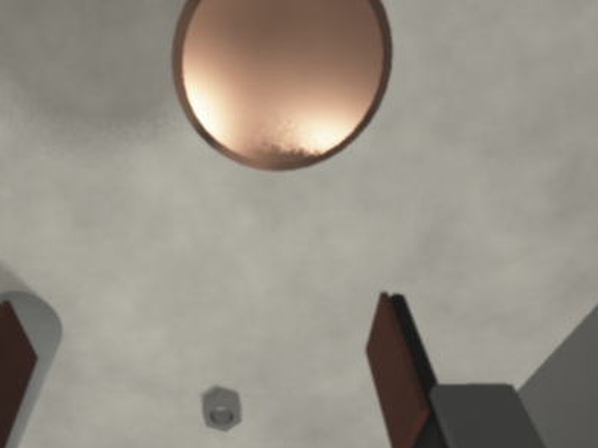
### What's the z-distance of the nut located at (218, 415) from the camera? Give it in cm.
It's 33.4 centimetres away.

### What's the z-distance of the can located at (281, 55) from the camera? Give it in cm.
It's 13.2 centimetres away.

### What's the z-distance of point (298, 203) from the camera? Give it in cm.
It's 28.1 centimetres away.

### What's the z-distance of point (298, 305) from the camera? Give it in cm.
It's 30.9 centimetres away.

### What's the z-distance of point (586, 276) from the camera? Give it in cm.
It's 32.1 centimetres away.

### What's the z-distance of point (162, 235) from the camera? Give it in cm.
It's 28.0 centimetres away.

